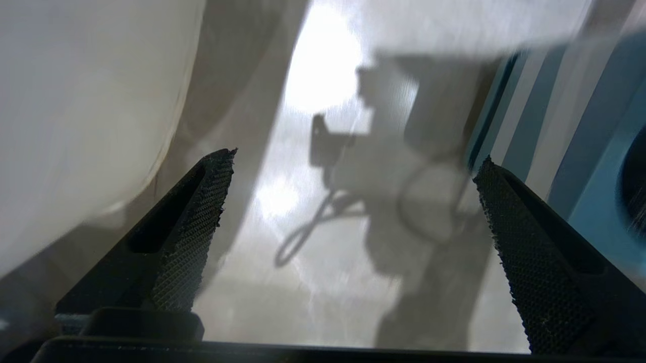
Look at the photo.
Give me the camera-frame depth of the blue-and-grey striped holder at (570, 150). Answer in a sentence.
The blue-and-grey striped holder at (570, 150) is at a depth of 15 cm.
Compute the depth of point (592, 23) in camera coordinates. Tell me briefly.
The depth of point (592, 23) is 27 cm.
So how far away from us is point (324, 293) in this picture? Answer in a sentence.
From the viewpoint of this photo, point (324, 293) is 36 cm away.
